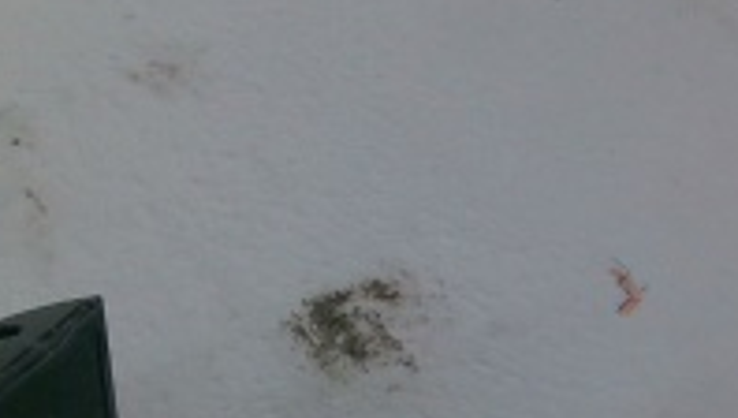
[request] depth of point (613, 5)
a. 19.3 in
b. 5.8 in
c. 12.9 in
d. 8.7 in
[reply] d. 8.7 in
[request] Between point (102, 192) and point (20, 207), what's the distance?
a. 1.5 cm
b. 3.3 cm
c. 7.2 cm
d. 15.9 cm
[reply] a. 1.5 cm
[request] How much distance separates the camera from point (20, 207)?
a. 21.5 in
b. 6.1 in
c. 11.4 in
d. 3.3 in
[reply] b. 6.1 in
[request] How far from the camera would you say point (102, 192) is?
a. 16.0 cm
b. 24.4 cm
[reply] a. 16.0 cm
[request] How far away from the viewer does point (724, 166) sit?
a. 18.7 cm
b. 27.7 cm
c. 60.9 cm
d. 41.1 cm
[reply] a. 18.7 cm
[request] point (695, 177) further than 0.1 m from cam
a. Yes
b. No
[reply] a. Yes
